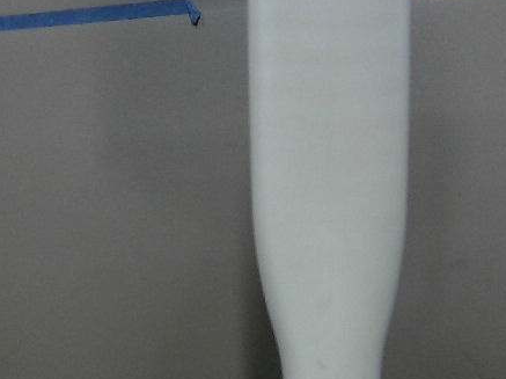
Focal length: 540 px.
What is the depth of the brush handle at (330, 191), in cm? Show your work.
Actual span ≈ 3.8 cm
Endpoints: (253, 191), (405, 191)
Span in the image = 405 − 253 = 152 px
Distance = focal length × actual span ÷ span in the image = 540 × 3.8 ÷ 152 = 13.5 cm
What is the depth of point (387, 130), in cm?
13.0
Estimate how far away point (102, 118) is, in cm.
34.6
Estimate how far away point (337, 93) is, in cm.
12.7
